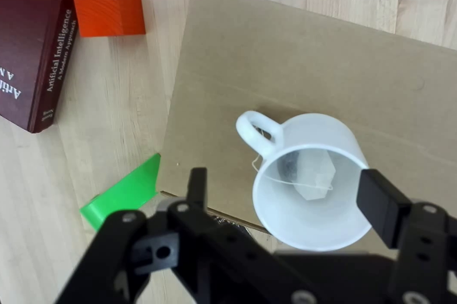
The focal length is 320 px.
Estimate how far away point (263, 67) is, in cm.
27.0
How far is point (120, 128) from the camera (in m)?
0.42
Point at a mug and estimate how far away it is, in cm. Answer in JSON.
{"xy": [322, 224], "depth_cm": 23.3}
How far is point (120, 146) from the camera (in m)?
0.43
